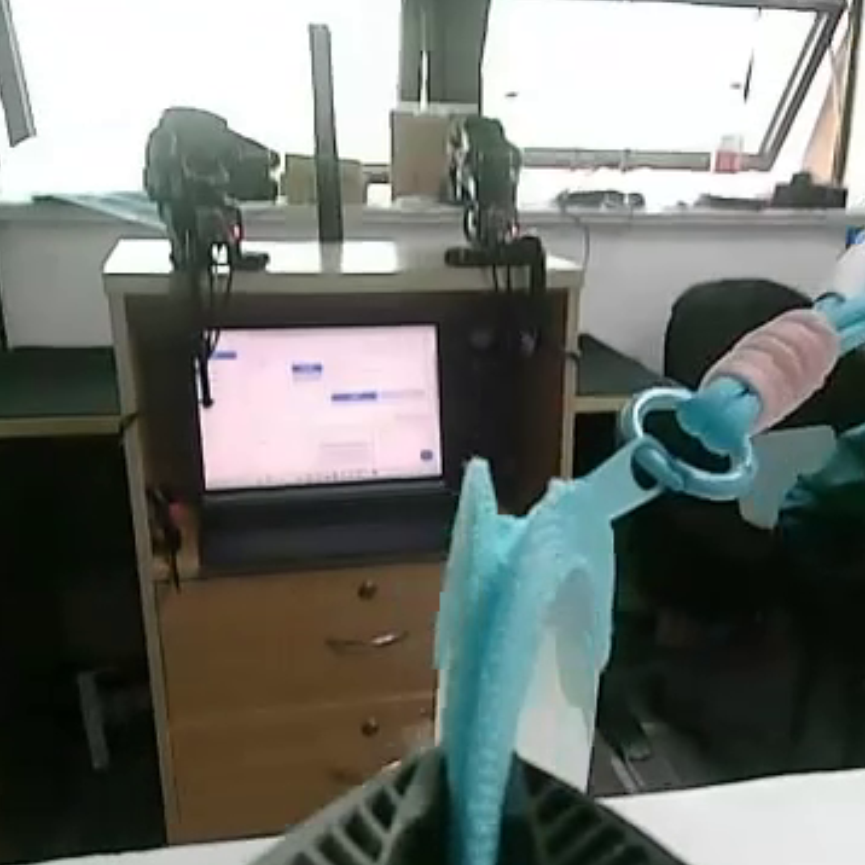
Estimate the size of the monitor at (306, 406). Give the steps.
Real size ≈ 32.3 cm
Endpoints: (198, 411), (437, 400)
Size in the image = √((437 − 198)² + (411 − 400)²) = 239 px
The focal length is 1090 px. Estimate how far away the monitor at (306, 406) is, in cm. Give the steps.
Depth = focal length × real size / size in the image = 1090 × 32.3 / 239 = 147.3 cm
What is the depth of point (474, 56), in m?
2.33
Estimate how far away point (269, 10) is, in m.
2.23
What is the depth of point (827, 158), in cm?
269.5
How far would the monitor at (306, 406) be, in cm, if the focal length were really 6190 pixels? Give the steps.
Depth = focal length × real size / size in the image = 6190 × 32.3 / 239 = 836.6 cm
